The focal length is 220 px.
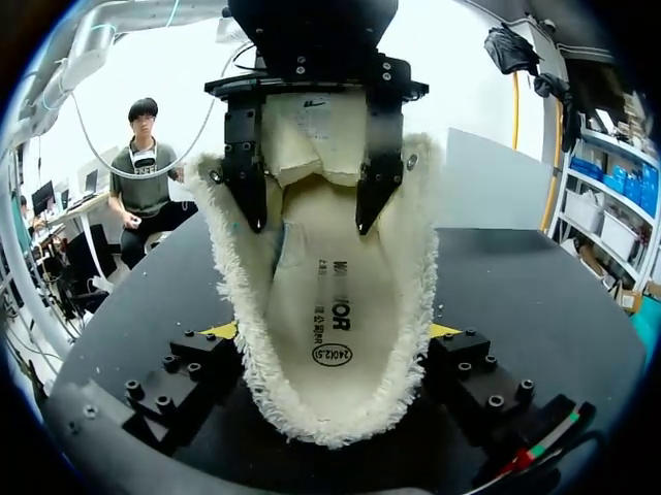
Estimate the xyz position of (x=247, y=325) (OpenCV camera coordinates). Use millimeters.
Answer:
(-34, 32, 78)

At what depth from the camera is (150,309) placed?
12.5 cm

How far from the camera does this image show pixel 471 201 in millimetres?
265

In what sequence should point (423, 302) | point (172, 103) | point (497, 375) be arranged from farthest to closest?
point (172, 103) > point (423, 302) > point (497, 375)

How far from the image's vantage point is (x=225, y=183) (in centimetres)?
11.6

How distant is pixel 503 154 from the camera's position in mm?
229

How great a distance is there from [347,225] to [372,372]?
0.309 feet

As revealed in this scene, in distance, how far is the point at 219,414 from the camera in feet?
0.23

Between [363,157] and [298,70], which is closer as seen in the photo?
[298,70]

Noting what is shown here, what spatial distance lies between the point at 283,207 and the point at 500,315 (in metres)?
0.19

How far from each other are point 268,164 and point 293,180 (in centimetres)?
2.3

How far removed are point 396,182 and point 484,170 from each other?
22.6cm

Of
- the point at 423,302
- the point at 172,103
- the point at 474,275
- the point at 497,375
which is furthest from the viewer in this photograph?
the point at 172,103

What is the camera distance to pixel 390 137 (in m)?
0.11

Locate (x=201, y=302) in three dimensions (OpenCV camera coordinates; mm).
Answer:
(-101, 44, 142)

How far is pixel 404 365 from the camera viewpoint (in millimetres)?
69

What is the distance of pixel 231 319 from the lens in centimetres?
13.1

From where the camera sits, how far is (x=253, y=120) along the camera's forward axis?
0.350 ft

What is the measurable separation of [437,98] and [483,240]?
1.47 m

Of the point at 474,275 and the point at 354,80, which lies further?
the point at 474,275

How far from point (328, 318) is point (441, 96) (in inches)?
66.45

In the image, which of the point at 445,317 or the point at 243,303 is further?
the point at 445,317

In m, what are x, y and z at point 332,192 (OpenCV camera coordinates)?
(0.000, -0.039, 0.158)
